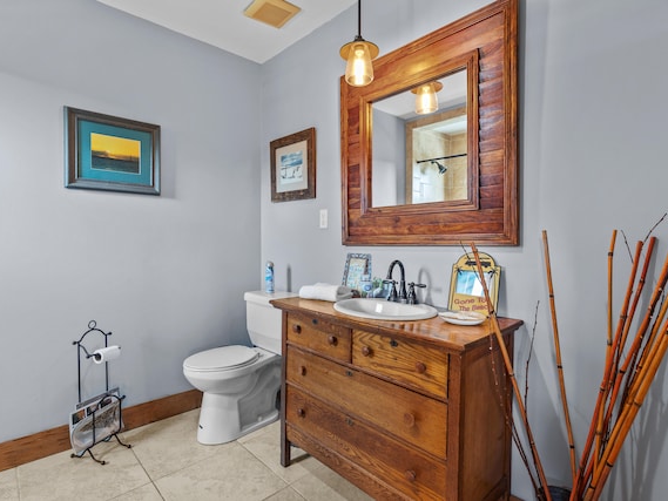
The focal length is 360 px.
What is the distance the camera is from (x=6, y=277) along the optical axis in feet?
6.12

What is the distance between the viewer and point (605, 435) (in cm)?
116

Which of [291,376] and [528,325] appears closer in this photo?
[528,325]

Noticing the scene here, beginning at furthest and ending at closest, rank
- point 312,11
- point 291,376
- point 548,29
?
point 312,11 → point 291,376 → point 548,29

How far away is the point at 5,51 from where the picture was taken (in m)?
1.85

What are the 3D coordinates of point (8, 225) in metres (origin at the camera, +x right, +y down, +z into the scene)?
(-1.64, -0.12, 1.87)

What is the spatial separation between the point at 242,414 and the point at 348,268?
1.10 m

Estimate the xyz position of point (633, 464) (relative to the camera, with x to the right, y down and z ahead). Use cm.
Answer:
(99, 71, 119)

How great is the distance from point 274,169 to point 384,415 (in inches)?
75.4

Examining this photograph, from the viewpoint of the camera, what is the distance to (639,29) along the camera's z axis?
3.79ft

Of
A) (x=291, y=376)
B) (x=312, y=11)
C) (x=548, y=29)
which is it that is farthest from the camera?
(x=312, y=11)

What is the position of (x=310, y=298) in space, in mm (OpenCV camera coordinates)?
(-120, 248, 1870)

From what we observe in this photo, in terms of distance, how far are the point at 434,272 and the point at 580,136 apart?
0.78 meters

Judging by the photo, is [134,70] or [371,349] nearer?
[371,349]

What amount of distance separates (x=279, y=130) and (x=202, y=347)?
1638 mm

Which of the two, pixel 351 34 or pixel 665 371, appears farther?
pixel 351 34

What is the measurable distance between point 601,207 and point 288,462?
5.92 ft

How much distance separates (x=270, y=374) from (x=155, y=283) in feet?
3.10

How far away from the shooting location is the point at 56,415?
2017 mm

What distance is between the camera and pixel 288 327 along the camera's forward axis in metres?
1.82

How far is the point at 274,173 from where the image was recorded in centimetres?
270

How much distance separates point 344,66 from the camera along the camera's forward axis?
2.13m

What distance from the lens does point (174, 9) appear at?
7.16ft
